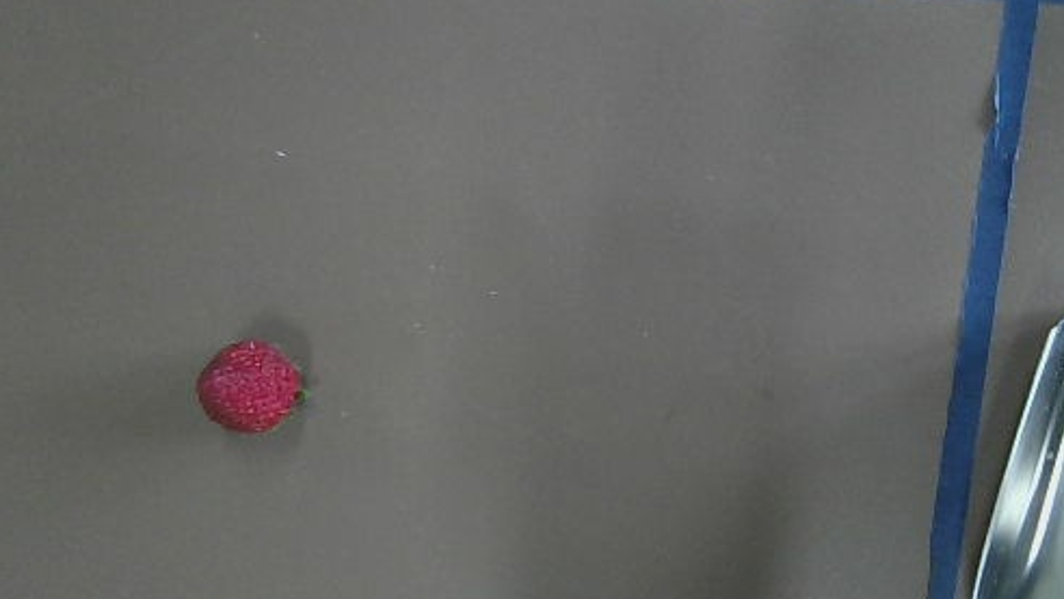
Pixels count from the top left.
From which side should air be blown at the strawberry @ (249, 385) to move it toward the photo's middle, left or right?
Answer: Left.
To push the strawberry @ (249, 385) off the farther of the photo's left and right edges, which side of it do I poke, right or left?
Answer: Left.
